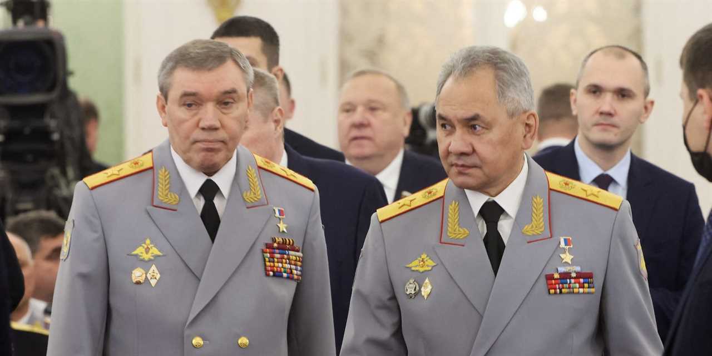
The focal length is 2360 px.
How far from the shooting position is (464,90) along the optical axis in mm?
5266

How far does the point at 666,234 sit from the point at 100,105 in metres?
11.3

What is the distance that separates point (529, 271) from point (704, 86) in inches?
23.5

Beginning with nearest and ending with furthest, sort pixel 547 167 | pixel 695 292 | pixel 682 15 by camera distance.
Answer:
1. pixel 695 292
2. pixel 547 167
3. pixel 682 15

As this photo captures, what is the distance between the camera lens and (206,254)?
554cm

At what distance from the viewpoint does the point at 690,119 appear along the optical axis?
17.8 feet

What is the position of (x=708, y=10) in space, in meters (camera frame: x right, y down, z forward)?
(2.46, -1.17, 16.52)

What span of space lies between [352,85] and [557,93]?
4.00ft

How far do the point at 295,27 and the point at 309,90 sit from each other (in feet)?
1.57

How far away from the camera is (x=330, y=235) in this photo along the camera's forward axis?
24.2 feet

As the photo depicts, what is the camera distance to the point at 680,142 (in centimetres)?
1686

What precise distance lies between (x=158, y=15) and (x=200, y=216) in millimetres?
11764

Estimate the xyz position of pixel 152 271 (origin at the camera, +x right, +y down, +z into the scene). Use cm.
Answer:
(-47, 22, 543)

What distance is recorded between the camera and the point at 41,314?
9430mm

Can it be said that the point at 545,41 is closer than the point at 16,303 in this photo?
No

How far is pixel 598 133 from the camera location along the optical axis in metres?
8.18

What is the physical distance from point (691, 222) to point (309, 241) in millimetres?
2305

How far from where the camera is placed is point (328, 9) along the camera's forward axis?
17.6 meters

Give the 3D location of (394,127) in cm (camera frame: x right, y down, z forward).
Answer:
(16, -21, 993)

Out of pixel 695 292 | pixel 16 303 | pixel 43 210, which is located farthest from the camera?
pixel 43 210

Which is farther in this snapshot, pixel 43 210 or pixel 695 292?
pixel 43 210

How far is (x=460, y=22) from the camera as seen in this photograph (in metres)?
17.7

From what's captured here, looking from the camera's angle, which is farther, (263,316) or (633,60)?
(633,60)
